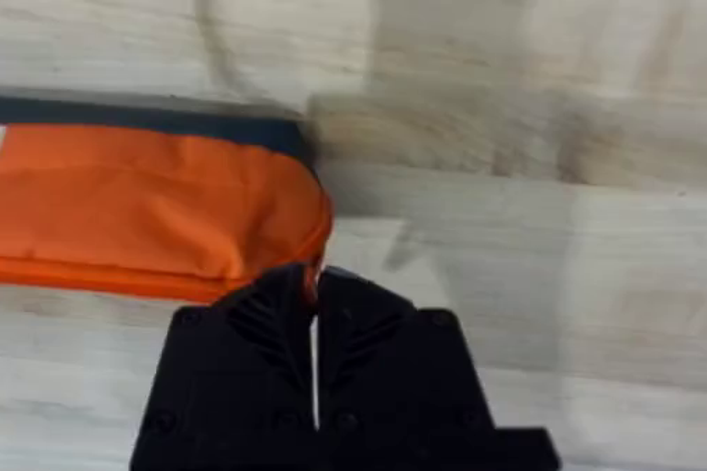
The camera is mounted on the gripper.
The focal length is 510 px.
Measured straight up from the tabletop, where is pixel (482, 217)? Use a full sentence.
Relative to the tabletop, the height of pixel (482, 217) is 0.000 m.
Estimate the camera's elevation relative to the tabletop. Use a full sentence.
The camera is 0.255 m above the tabletop.
